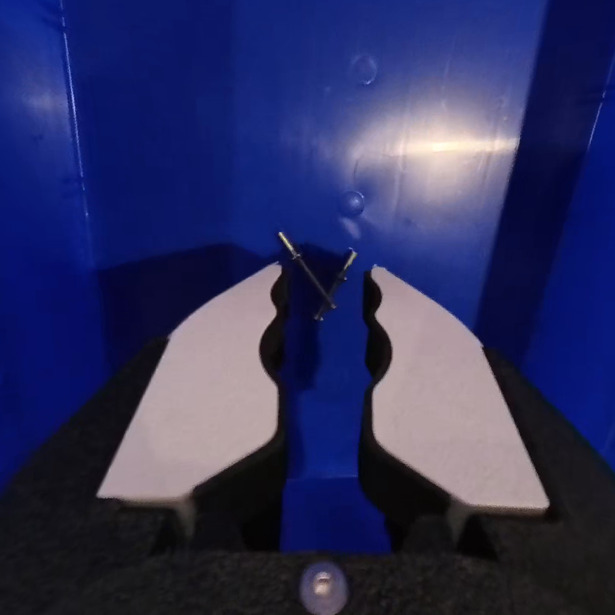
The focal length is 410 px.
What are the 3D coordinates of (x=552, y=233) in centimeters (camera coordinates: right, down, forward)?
(10.1, -3.1, 16.5)

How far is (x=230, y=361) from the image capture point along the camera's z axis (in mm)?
89

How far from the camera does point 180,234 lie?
0.152m

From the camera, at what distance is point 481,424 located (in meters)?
0.074

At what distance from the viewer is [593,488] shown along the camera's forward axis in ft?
0.208

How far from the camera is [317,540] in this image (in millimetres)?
178

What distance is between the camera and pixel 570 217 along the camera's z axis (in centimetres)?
16.2

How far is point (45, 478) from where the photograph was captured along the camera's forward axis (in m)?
0.067

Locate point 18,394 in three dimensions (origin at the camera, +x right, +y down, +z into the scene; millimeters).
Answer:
(-77, 23, 116)

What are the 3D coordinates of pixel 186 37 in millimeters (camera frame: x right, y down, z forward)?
(-37, -84, 129)

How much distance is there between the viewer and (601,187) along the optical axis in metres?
0.148

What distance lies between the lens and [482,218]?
160 millimetres

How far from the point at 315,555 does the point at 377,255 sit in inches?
4.88
